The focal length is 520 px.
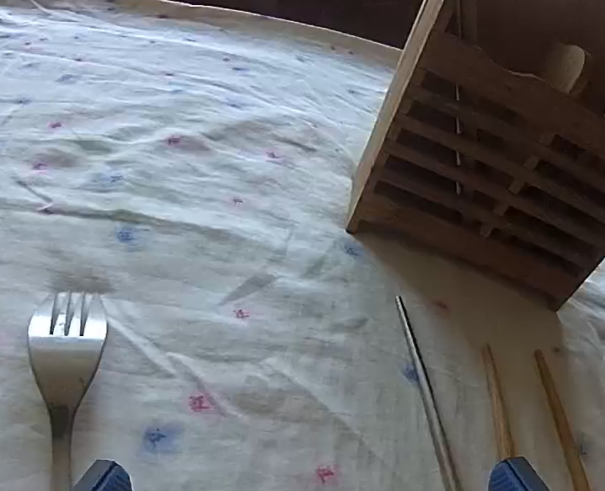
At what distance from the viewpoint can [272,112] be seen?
0.345 m

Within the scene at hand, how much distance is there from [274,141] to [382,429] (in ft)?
0.642

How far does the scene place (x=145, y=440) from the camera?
0.513ft

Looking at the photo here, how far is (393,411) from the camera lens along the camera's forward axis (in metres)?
0.196

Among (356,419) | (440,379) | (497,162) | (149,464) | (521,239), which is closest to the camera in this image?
(149,464)

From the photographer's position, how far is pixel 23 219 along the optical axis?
0.696 ft

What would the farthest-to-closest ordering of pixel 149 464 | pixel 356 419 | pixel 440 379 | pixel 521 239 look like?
1. pixel 521 239
2. pixel 440 379
3. pixel 356 419
4. pixel 149 464

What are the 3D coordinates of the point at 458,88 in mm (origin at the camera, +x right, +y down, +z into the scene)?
(69, -72, 221)

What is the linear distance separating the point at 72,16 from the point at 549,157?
0.402m

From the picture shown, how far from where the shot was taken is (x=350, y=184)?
311mm

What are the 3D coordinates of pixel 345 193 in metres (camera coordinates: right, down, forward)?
(0.025, -0.031, 0.303)

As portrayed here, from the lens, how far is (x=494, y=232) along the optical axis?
0.269m

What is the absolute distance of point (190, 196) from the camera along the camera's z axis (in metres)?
0.257

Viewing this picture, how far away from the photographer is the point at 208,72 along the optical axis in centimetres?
37.3

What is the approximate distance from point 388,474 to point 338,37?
42.0 cm

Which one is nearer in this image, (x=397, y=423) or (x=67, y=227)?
(x=397, y=423)

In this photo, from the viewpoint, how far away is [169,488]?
147 millimetres

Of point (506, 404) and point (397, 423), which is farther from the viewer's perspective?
point (506, 404)

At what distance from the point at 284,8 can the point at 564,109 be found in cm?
108.9

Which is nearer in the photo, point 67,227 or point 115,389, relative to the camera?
point 115,389

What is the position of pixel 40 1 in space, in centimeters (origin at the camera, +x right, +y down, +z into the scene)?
(-24.2, -24.0, 41.0)

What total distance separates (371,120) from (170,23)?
0.677 feet

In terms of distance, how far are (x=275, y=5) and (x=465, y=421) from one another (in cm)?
116.6
